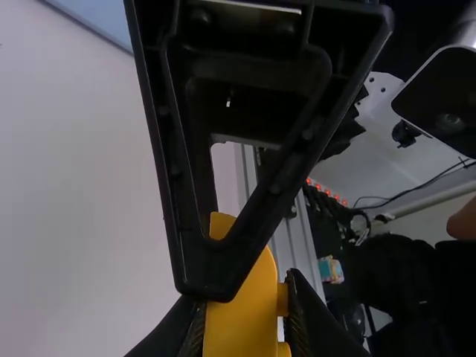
fingertips → the orange-yellow studded block (inches): 0.7
